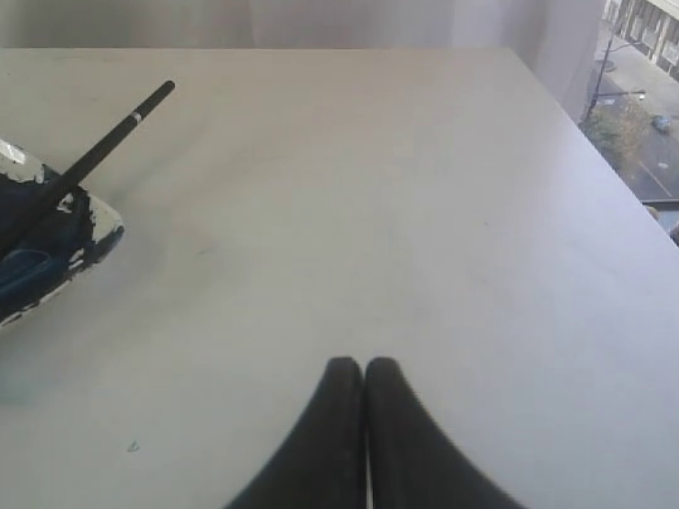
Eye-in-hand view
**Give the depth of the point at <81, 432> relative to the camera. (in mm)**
About 289 mm.

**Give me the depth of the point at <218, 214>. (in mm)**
Depth: 430 mm.

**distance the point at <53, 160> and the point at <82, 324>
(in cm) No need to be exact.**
Roughly 19 cm.

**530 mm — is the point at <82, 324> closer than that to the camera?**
yep

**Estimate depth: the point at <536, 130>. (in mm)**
Roughly 545 mm from the viewpoint.

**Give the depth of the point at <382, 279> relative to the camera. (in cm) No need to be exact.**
Estimated at 38 cm.

